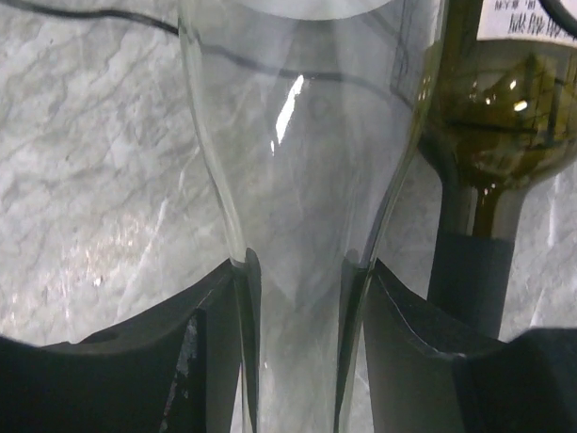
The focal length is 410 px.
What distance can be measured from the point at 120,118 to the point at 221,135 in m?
0.045

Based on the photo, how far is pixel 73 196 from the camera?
186 mm

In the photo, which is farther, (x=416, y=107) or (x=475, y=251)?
(x=416, y=107)

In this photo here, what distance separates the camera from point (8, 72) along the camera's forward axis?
0.181m

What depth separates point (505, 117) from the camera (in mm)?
128

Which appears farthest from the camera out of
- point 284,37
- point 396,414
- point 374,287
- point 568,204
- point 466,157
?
point 568,204

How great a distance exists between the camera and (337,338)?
194 mm

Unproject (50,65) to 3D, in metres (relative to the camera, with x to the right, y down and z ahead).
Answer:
(-0.102, -0.065, 0.183)

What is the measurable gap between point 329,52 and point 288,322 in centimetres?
12.5

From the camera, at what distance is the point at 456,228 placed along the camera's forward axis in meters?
0.142

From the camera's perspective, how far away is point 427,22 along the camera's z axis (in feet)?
0.609

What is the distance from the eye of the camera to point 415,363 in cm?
6.0

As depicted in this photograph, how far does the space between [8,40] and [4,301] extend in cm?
11.1

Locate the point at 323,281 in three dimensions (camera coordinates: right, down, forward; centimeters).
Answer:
(1.6, 3.0, 18.8)

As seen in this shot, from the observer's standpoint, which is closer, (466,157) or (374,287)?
(374,287)

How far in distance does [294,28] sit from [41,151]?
0.402 ft

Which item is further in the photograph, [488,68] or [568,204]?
[568,204]

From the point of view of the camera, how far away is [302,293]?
186mm

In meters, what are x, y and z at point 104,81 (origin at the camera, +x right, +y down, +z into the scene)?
(-0.080, -0.059, 0.185)

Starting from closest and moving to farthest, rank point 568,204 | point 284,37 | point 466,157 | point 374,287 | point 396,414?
point 396,414
point 374,287
point 466,157
point 284,37
point 568,204

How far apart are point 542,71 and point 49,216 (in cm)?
19.9

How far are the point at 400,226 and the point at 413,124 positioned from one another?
0.164ft

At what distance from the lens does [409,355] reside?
6.5cm
